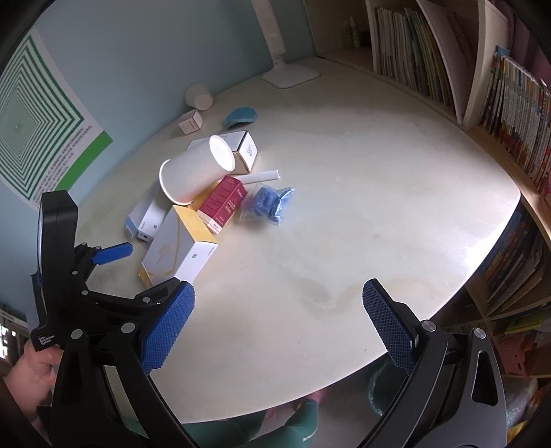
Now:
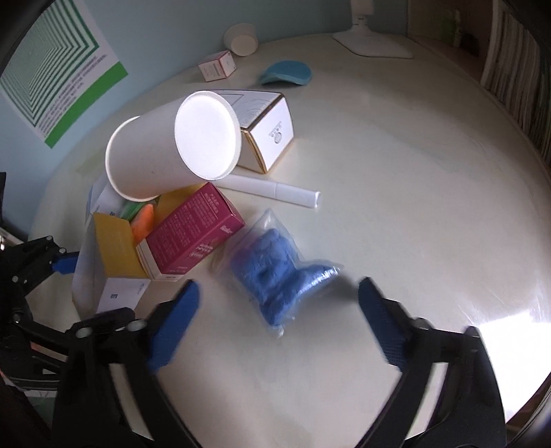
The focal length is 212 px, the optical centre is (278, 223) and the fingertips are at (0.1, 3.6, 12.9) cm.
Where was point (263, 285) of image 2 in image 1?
[266, 205]
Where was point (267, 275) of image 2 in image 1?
[267, 200]
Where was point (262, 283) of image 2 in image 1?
[265, 205]
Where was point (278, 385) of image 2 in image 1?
[291, 260]
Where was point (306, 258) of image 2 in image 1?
[280, 189]
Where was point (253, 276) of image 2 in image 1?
[261, 204]
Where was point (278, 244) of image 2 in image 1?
[267, 189]
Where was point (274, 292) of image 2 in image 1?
[271, 205]
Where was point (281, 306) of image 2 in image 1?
[276, 208]
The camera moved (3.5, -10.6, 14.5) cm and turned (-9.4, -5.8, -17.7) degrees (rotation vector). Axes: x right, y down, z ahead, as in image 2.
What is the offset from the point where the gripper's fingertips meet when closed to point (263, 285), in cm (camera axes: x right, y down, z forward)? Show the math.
In image 1: (266, 205)
Lens distortion: small
Without the rotation = (266, 205) rotated by (9.4, 5.8, 17.7) degrees = (299, 170)
Parallax in y = 170 − 285 = -115 px
Pixels from centre = 170 − 223 = -53 px
Depth = (focal length × move down − pixels from centre × move ahead) ÷ parallax = (212 × (-10.6) − (-53) × 14.5) ÷ (-115) = (-2247.2 − (-768.5)) ÷ (-115) = -1478.7 ÷ (-115) = 12.9 cm
Right of the camera = (x − centre x) × depth ÷ focal length = (263 − 278) × 12.9 ÷ 212 = -0.9 cm
Down from the camera = (y − centre y) × depth ÷ focal length = (285 − 223) × 12.9 ÷ 212 = 3.8 cm
Offset = (right, down, depth) − fingertips = (-0.9, 3.8, 12.9) − (0.1, 3.6, 12.9) = (-1.0, 0.2, 0.0) cm
Between the fingers? yes
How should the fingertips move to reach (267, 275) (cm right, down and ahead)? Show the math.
In image 1: (267, 200)
Lens distortion: small
Without the rotation = (267, 200) rotated by (9.4, 5.8, 17.7) degrees = (301, 165)
Parallax in y = 165 − 275 = -110 px
Pixels from centre = 165 − 223 = -58 px
Depth = (focal length × move down − pixels from centre × move ahead) ÷ parallax = (212 × (-10.6) − (-58) × 14.5) ÷ (-110) = (-2247.2 − (-841)) ÷ (-110) = -1406.2 ÷ (-110) = 12.8 cm
Right of the camera = (x − centre x) × depth ÷ focal length = (267 − 278) × 12.8 ÷ 212 = -0.7 cm
Down from the camera = (y − centre y) × depth ÷ focal length = (275 − 223) × 12.8 ÷ 212 = 3.1 cm
Offset = (right, down, depth) − fingertips = (-0.7, 3.1, 12.8) − (0.1, 3.6, 12.9) = (-0.8, -0.5, -0.1) cm
Between the fingers? yes
